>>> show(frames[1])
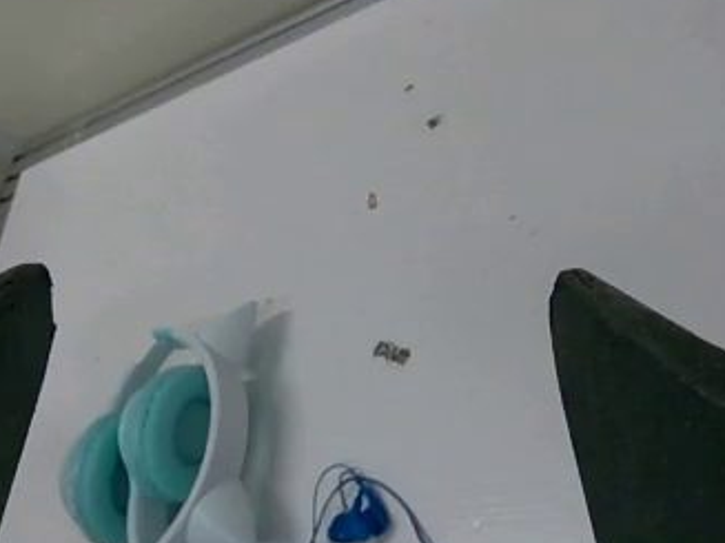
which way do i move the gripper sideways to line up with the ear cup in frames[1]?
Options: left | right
left
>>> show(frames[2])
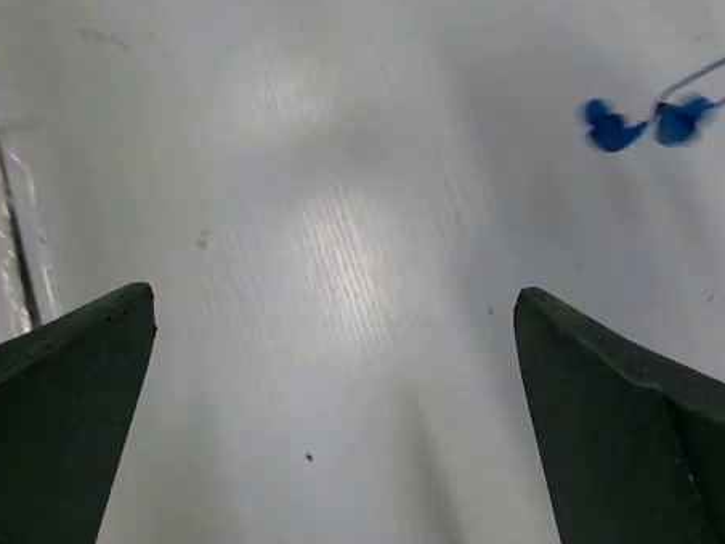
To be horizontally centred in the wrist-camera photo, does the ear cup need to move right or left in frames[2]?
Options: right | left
left
